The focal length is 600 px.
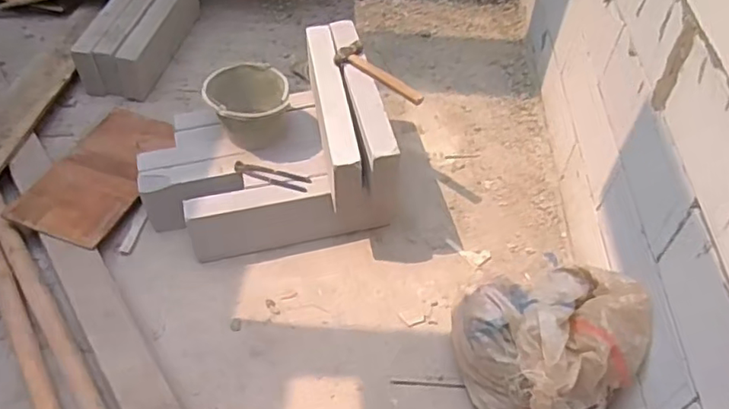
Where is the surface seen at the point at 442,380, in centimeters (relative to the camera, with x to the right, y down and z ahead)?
(19.3, 43.5, 147.2)

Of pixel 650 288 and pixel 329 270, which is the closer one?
pixel 650 288

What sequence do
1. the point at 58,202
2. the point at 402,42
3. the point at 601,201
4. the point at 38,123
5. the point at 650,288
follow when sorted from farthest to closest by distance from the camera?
the point at 402,42, the point at 38,123, the point at 58,202, the point at 601,201, the point at 650,288

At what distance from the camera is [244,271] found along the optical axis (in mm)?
1680

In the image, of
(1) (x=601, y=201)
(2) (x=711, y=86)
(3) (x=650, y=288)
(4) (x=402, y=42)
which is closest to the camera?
(2) (x=711, y=86)

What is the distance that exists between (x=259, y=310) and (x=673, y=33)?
1188 mm

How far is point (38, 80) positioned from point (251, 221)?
1069 millimetres

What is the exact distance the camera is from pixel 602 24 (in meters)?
1.615

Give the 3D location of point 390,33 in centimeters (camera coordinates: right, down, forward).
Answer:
(10.3, -67.3, 234.8)

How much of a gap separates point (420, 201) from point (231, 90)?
678 mm

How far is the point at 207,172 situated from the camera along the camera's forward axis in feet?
5.504

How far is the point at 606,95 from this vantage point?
1553 millimetres

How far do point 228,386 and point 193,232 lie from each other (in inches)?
16.79

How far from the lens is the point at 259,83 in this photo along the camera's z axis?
5.731ft

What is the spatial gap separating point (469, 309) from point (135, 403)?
2.644 ft

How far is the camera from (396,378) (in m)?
1.474

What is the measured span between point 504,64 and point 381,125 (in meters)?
0.969

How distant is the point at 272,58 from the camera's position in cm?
232.6

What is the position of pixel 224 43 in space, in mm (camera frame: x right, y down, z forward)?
(-569, -655, 2427)

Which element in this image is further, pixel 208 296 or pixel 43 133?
pixel 43 133

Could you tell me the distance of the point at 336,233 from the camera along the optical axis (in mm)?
1707

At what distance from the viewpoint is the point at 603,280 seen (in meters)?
1.314

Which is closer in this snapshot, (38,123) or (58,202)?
(58,202)
